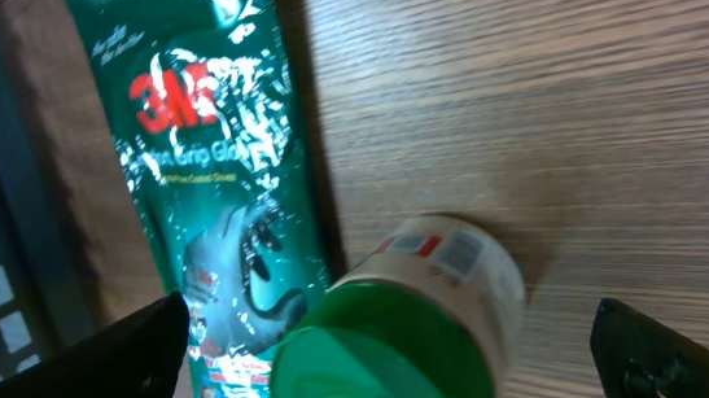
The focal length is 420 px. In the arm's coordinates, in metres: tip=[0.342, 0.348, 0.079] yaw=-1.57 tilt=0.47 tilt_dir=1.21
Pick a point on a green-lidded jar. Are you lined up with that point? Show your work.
Green-lidded jar: pixel (410, 328)
Spot straight below the gripper: (483, 197)
Offset right in the picture ≈ -0.001 m
Offset up in the picture ≈ -0.012 m
Picture right, in the arm's axes = (cos(yaw), sin(yaw)) = (cos(-1.57), sin(-1.57)) = (0.001, -1.000)
Picture up, in the arm's axes = (-sin(yaw), cos(yaw)) = (1.000, 0.001)
Move = offset right × picture right + offset up × picture up = -0.001 × (0.001, -1.000) + (-0.012) × (1.000, 0.001) = (-0.012, 0.001) m
Goal = tip + move = (0.342, 0.348) + (-0.012, 0.001) = (0.330, 0.349) m
Distance to move = √((-0.012)² + 0.001²) = 0.012 m
Lined up (within 0.02 m)? 0.012 < 0.02, so yes
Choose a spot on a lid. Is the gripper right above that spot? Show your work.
Lid: pixel (377, 346)
Spot straight below the gripper: (483, 197)
Offset right in the picture ≈ -0.006 m
Offset up in the picture ≈ -0.014 m
Picture right, in the arm's axes = (cos(yaw), sin(yaw)) = (cos(-1.57), sin(-1.57)) = (0.001, -1.000)
Picture up, in the arm's axes = (-sin(yaw), cos(yaw)) = (1.000, 0.001)
Move = offset right × picture right + offset up × picture up = -0.006 × (0.001, -1.000) + (-0.014) × (1.000, 0.001) = (-0.014, 0.006) m
Goal = tip + move = (0.342, 0.348) + (-0.014, 0.006) = (0.328, 0.354) m
Distance to move = √((-0.014)² + 0.006²) = 0.015 m
Lined up (within 0.02 m)? 0.015 < 0.02, so yes
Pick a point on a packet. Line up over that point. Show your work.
Packet: pixel (170, 1)
Spot straight below the gripper: (483, 197)
Offset right in the picture ≈ -0.150 m
Offset up in the picture ≈ 0.080 m
Picture right, in the arm's axes = (cos(yaw), sin(yaw)) = (cos(-1.57), sin(-1.57)) = (0.001, -1.000)
Picture up, in the arm's axes = (-sin(yaw), cos(yaw)) = (1.000, 0.001)
Move = offset right × picture right + offset up × picture up = -0.150 × (0.001, -1.000) + 0.080 × (1.000, 0.001) = (0.080, 0.150) m
Goal = tip + move = (0.342, 0.348) + (0.080, 0.150) = (0.422, 0.498) m
Distance to move = √(0.080² + 0.150²) = 0.170 m
Lined up before moving (within 0.02 m)? 0.170 ≥ 0.02, so no
